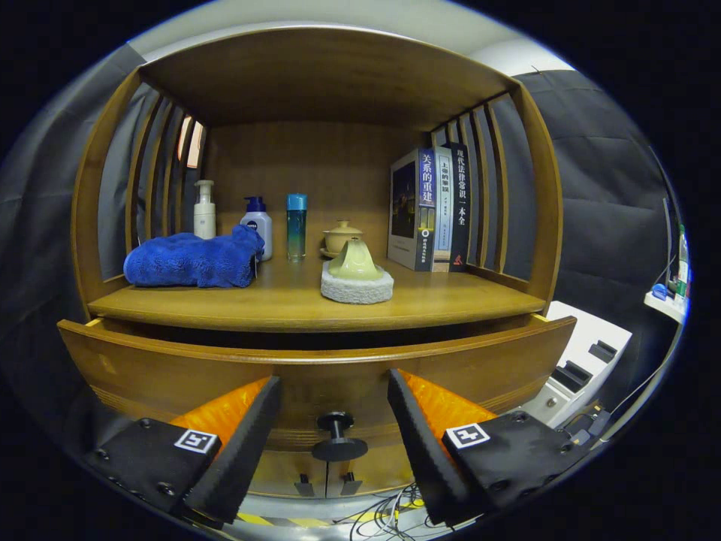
[request] How far into the scene is point column 294, row 113, counting from the camera? Use centimetres.
[reply] 42.2
[request] Let me know the depth of point column 232, row 398. Use centimetres.
[reply] 9.8
[request] is point column 195, row 131 behind point column 338, row 409 depth-wise
Return a boolean.
[reply] True
